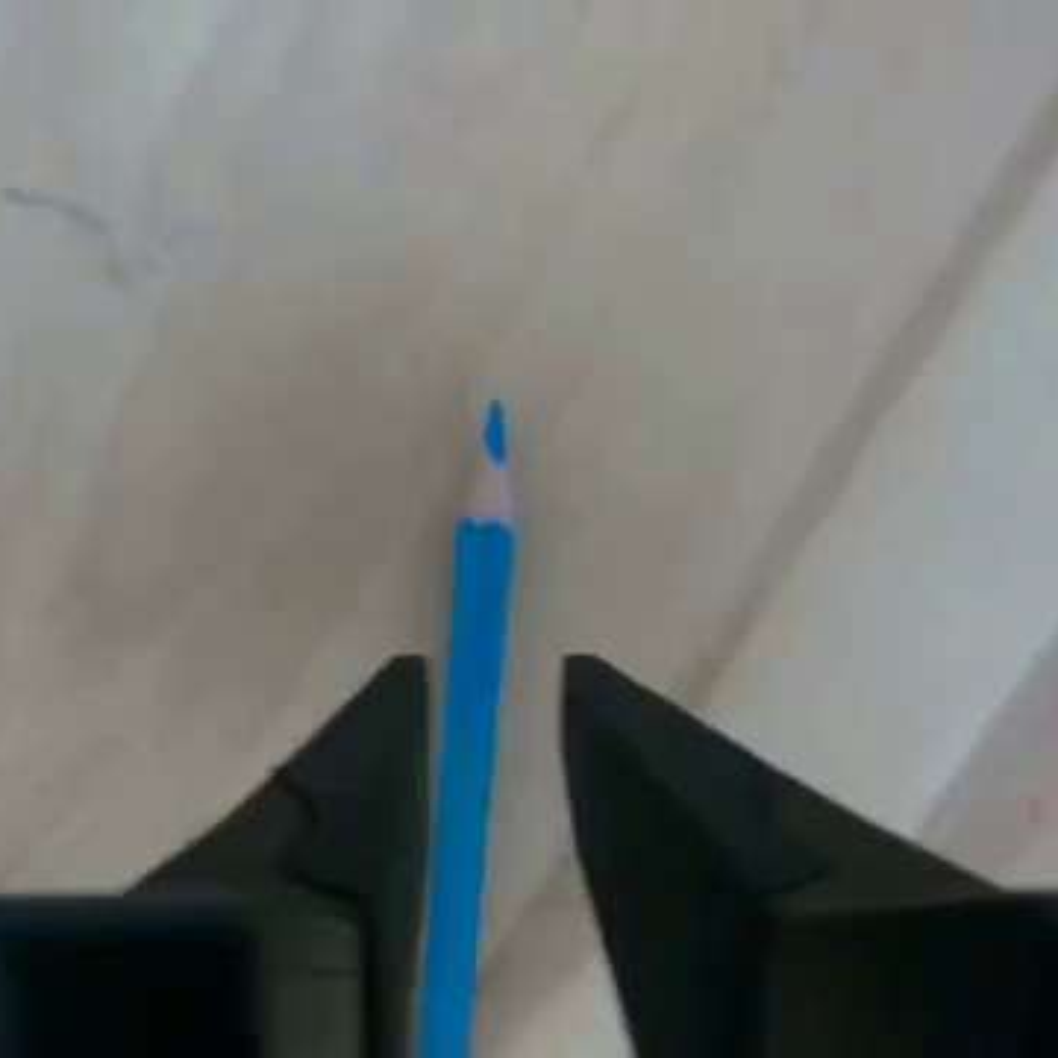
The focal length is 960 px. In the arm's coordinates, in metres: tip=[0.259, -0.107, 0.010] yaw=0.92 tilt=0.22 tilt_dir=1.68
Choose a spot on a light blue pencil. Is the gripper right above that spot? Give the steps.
Light blue pencil: at (477, 677)
Going straight down, the gripper lands at: (471, 662)
Offset right in the picture ≈ 0.001 m
Offset up in the picture ≈ -0.002 m
Picture right, in the arm's axes = (cos(yaw), sin(yaw)) = (cos(0.92), sin(0.92)) = (0.606, 0.796)
Picture up, in the arm's axes = (-sin(yaw), cos(yaw)) = (-0.796, 0.606)
Move = offset right · picture right + offset up · picture up = 0.001 · (0.606, 0.796) + (-0.002) · (-0.796, 0.606) = (0.002, 0.000) m
Goal = tip + move = (0.259, -0.107) + (0.002, 0.000) = (0.261, -0.107) m
Distance to move = √(0.002² + 0.000²) = 0.002 m
Lined up (within 0.02 m)? 0.002 < 0.02, so yes
